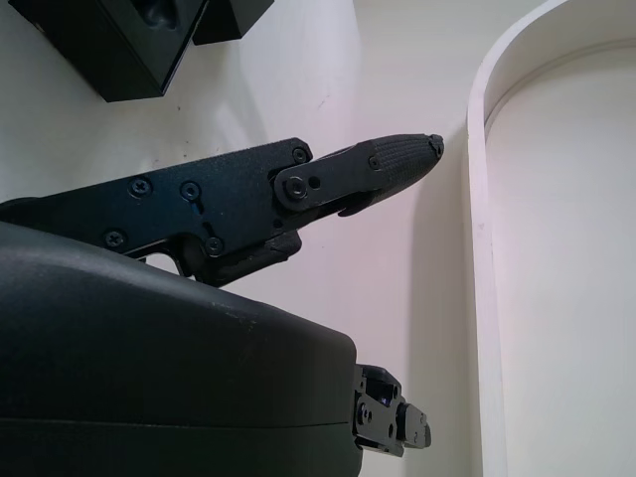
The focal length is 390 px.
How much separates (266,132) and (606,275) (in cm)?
69.3

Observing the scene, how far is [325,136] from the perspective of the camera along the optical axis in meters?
0.744

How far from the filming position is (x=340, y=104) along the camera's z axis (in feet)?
2.844

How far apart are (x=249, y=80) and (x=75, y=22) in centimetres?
25.6

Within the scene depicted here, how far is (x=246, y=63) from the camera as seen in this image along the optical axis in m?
0.410

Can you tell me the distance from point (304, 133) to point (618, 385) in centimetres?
68.0

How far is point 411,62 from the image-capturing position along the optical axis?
1.140 m

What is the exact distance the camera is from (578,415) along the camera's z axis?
2.165 feet

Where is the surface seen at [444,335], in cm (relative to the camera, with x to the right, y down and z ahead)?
(23.2, 18.7, 76.0)

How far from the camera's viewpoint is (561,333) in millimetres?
720

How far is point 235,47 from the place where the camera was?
381mm

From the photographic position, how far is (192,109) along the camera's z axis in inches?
12.40

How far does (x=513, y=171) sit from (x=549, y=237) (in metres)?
0.185

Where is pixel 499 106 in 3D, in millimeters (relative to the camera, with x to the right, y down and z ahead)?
(439, -336, 982)

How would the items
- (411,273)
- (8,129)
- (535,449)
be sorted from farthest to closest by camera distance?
(411,273) > (535,449) > (8,129)

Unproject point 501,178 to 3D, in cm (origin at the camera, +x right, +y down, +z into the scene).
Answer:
(40.9, -14.3, 90.5)

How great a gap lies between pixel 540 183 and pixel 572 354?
37.5cm

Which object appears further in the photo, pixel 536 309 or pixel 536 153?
pixel 536 153

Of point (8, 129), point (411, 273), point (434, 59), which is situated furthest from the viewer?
point (434, 59)

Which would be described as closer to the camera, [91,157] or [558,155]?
[91,157]

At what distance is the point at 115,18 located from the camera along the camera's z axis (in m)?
0.179

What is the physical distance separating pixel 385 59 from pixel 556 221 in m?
0.686
